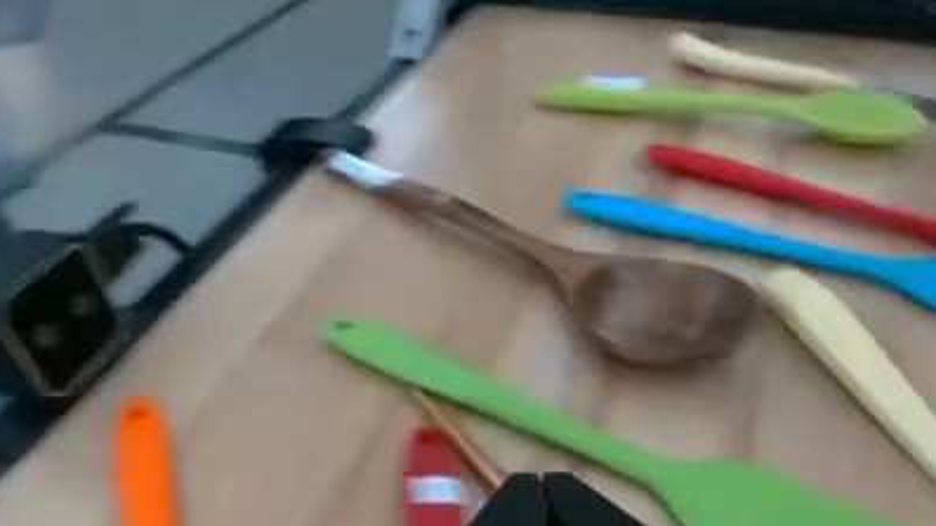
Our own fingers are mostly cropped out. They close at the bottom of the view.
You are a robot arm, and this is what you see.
Please say distance from gripper finger tip until the cream-handled knife located at x=814, y=310. A rough figure will do. 22 cm
Please say distance from gripper finger tip until the spoon located at x=866, y=119. A rough figure will do. 37 cm
